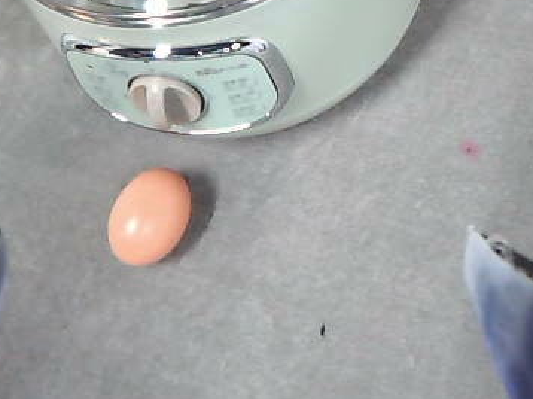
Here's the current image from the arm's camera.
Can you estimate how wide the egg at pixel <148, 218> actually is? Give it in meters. 0.046 m.
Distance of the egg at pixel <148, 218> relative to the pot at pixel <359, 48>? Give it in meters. 0.149 m.
